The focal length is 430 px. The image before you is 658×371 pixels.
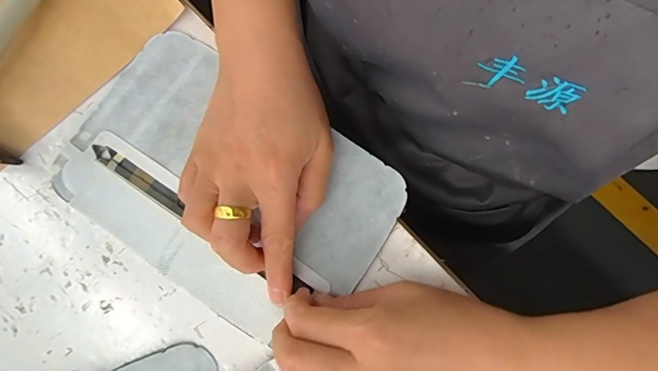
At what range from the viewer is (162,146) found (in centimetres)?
27.1

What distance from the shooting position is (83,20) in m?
0.290

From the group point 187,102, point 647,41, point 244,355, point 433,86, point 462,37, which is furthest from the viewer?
point 187,102

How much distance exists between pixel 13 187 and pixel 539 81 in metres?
0.301

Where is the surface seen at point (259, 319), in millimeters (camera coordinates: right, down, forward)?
(-42, 80, 255)

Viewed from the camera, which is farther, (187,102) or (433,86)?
(187,102)

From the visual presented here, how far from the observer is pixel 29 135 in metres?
0.273

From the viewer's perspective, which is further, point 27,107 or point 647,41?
point 27,107

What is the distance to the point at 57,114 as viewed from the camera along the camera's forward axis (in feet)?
0.906

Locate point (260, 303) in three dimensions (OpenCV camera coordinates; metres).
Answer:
(-0.041, 0.070, 0.256)

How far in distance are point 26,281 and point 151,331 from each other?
0.083 meters

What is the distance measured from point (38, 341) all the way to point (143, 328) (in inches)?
2.41

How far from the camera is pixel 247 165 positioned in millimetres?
227

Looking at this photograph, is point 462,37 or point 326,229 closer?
point 462,37

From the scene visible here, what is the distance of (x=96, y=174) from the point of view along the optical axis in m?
0.267

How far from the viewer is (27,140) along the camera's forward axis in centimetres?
27.3

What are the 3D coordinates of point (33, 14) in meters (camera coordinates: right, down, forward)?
(-0.194, -0.112, 0.280)

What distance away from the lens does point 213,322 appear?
0.255m

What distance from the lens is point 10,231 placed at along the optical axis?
0.263 m

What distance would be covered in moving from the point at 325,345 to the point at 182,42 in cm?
21.1

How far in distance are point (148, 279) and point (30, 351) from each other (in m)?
0.077

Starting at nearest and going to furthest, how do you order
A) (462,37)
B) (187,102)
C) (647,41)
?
(647,41), (462,37), (187,102)

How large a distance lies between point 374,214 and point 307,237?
0.143 feet
